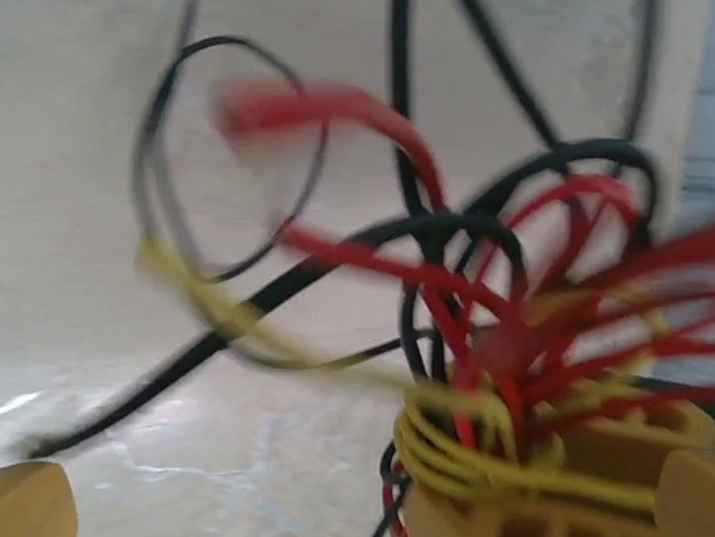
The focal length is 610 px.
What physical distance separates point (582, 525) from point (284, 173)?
20.2 centimetres

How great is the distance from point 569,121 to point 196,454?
1.140 feet

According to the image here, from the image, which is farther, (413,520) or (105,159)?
(105,159)

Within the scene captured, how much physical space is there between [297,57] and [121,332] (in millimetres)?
143

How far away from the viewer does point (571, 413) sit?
0.465 ft

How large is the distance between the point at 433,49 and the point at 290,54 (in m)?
0.100

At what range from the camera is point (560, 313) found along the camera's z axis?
121 mm

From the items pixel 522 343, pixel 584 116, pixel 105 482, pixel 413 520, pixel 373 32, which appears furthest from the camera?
pixel 584 116

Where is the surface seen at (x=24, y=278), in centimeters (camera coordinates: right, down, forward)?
(-11.8, 0.4, 21.5)

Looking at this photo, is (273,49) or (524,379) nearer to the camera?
(524,379)

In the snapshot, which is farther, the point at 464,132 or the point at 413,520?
the point at 464,132

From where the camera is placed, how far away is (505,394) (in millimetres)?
132

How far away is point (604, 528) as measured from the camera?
12.5cm

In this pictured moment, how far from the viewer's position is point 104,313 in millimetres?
237

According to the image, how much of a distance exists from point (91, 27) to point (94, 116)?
31 mm

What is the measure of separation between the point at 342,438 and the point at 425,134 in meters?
0.177

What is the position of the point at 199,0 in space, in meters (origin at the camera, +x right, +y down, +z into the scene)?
(-0.063, -0.107, 0.241)

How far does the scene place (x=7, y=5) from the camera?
19.6 centimetres

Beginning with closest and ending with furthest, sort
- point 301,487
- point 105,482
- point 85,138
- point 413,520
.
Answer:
point 413,520 → point 85,138 → point 105,482 → point 301,487

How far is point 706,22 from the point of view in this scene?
59.7cm

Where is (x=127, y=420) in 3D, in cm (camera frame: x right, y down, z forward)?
(-9.5, 6.2, 25.2)

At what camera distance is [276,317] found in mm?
296

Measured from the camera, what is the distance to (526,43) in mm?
397
